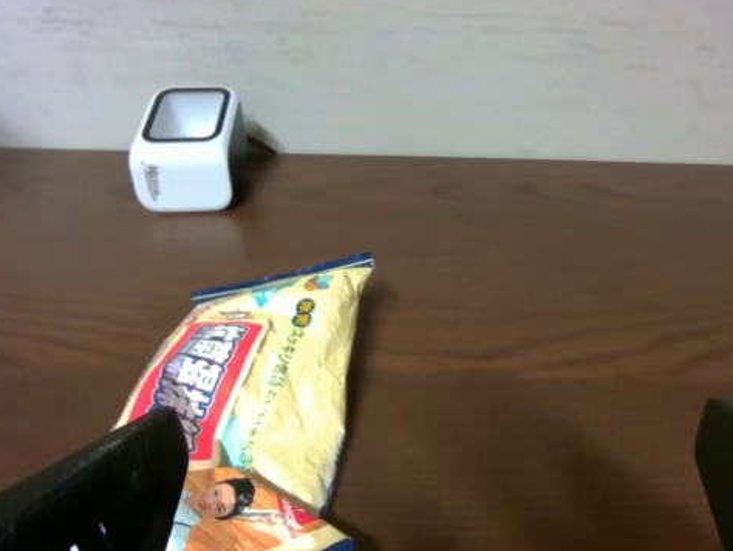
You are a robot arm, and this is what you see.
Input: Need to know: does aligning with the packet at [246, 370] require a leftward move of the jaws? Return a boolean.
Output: true
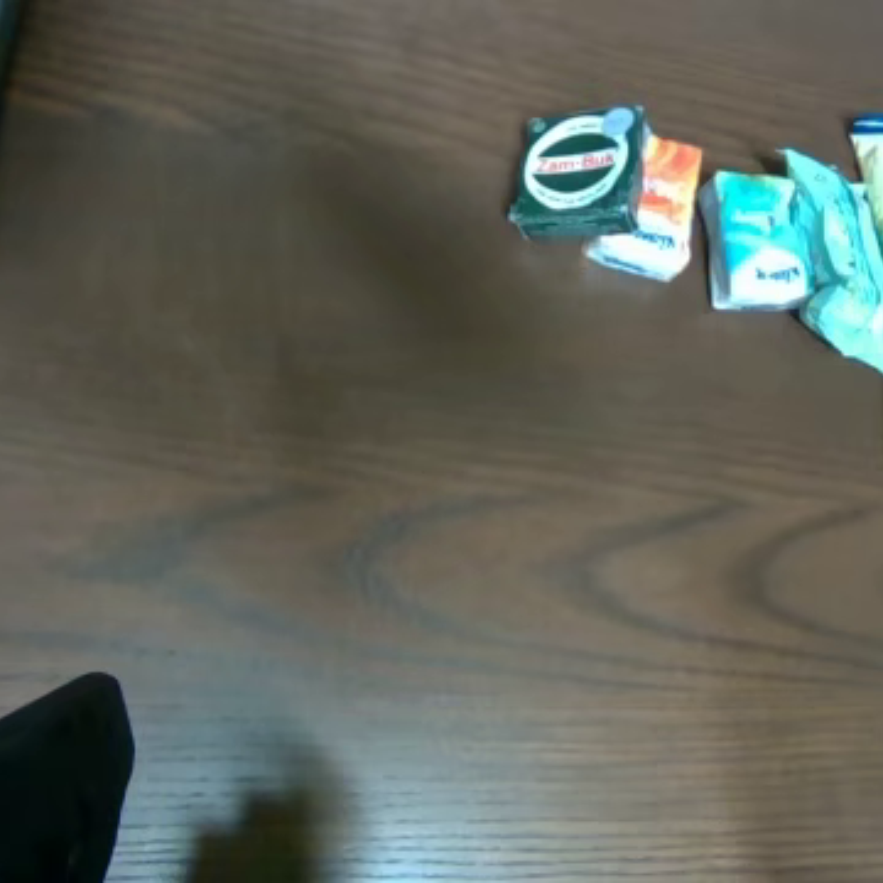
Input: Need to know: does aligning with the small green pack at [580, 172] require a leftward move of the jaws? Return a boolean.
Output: false
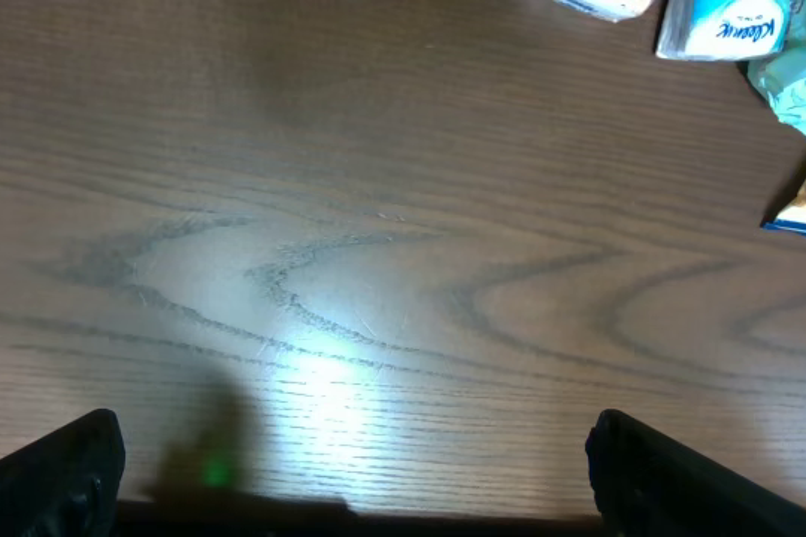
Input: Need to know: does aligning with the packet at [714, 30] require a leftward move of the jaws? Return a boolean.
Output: false
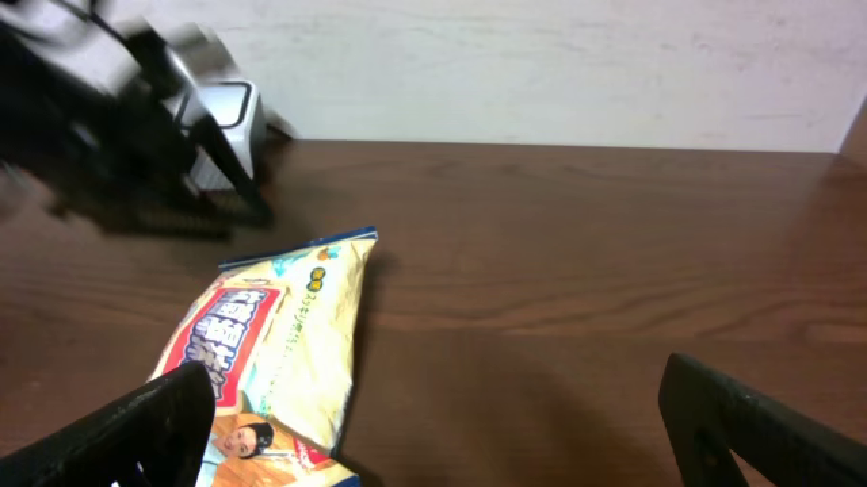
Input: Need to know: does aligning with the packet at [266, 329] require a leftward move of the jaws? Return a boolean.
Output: true
